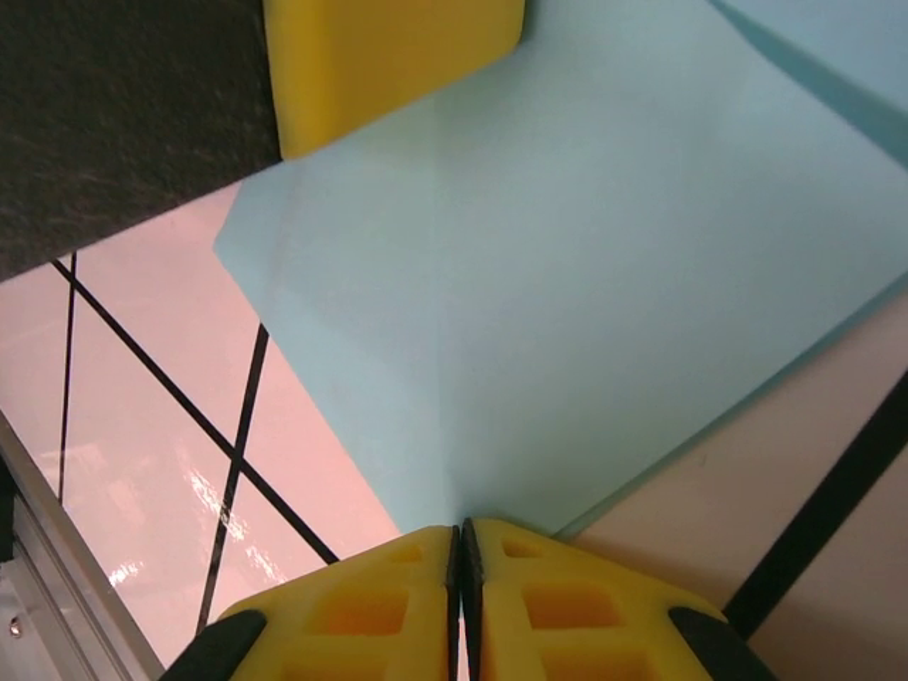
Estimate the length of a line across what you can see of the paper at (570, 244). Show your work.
Actual size ≈ 9.3 cm
Endpoints: (321, 409), (803, 91)
Size in the image = √((803 - 321)² + (409 - 91)²) = 577 px
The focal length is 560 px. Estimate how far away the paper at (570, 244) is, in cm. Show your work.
Distance = focal length × actual size / size in the image = 560 × 9.3 / 577 = 9.0 cm
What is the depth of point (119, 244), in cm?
15.9
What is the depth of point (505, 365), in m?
0.086
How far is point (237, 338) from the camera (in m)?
0.129
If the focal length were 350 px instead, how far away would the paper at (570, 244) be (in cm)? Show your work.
Distance = focal length × actual size / size in the image = 350 × 9.3 / 577 = 5.6 cm
